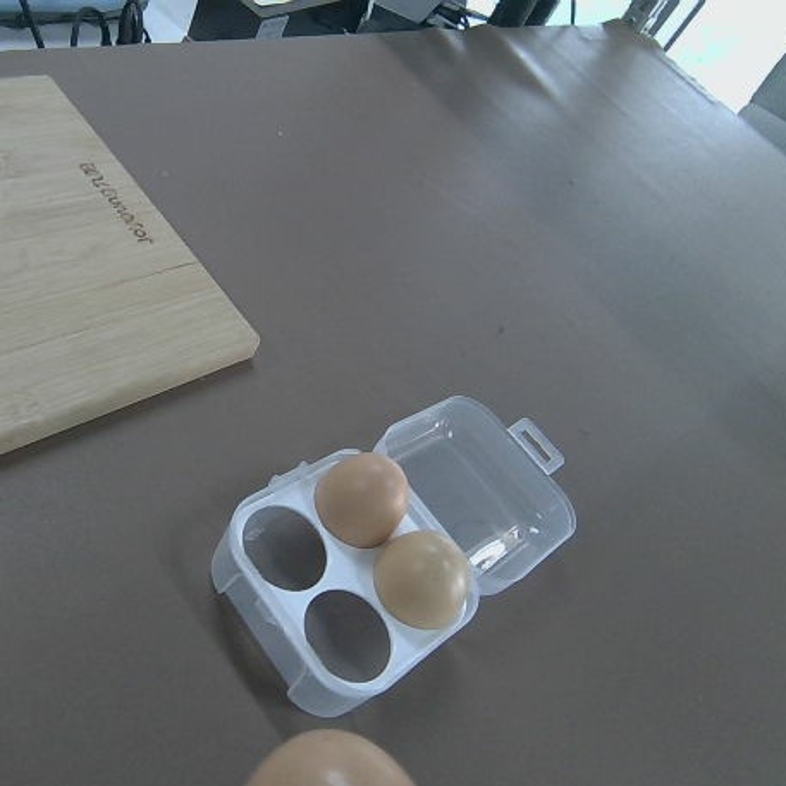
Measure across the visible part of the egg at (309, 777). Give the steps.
Actual size ≈ 3.6 cm
Edge pixels: (250, 777), (410, 777)
Size in the image = 410 - 250 = 160 px
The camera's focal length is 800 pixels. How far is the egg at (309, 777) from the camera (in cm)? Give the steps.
Depth = focal length * actual size / size in the image = 800 * 3.6 / 160 = 18.0 cm
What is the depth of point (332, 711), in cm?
34.1
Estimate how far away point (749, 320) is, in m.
0.746
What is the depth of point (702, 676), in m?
0.451
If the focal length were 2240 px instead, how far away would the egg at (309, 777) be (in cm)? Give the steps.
Depth = focal length * actual size / size in the image = 2240 * 3.6 / 160 = 50.4 cm
